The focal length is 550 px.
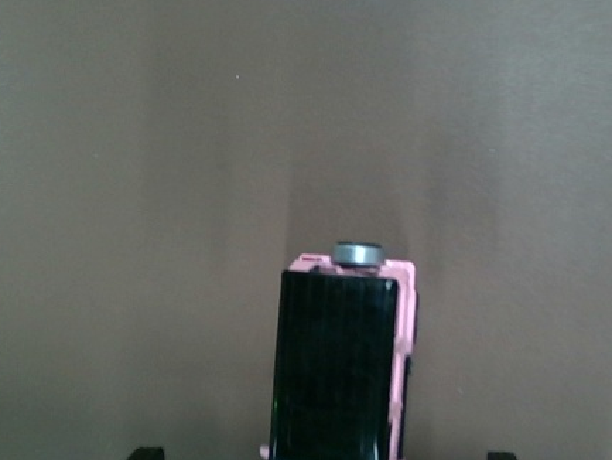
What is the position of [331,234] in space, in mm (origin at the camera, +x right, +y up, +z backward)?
(11, -2, -221)

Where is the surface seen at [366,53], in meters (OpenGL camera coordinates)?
(0.025, 0.071, -0.224)

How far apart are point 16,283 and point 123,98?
3.67 inches

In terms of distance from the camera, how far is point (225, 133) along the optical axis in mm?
235

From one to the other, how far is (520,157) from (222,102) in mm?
124

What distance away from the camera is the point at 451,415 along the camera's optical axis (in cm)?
20.3

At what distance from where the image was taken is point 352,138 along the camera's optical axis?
0.223 metres

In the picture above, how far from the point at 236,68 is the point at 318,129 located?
44 millimetres

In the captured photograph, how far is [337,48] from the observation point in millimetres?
227

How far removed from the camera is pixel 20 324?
24.9cm

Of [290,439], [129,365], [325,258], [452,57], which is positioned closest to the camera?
[290,439]

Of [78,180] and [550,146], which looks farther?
[78,180]

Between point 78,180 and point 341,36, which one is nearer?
point 341,36

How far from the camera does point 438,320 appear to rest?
209mm

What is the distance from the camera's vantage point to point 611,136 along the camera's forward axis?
0.659ft

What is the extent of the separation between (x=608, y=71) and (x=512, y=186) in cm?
5.7

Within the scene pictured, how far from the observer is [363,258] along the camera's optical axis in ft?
0.566

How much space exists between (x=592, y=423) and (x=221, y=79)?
0.201 m

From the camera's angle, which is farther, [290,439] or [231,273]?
[231,273]

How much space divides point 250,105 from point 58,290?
0.115 m

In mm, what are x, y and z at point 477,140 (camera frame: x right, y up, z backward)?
(67, 35, -212)

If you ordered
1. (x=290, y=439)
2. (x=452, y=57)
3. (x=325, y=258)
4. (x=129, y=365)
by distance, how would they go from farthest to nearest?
(x=129, y=365) > (x=452, y=57) > (x=325, y=258) > (x=290, y=439)

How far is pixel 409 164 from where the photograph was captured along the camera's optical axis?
0.217 meters
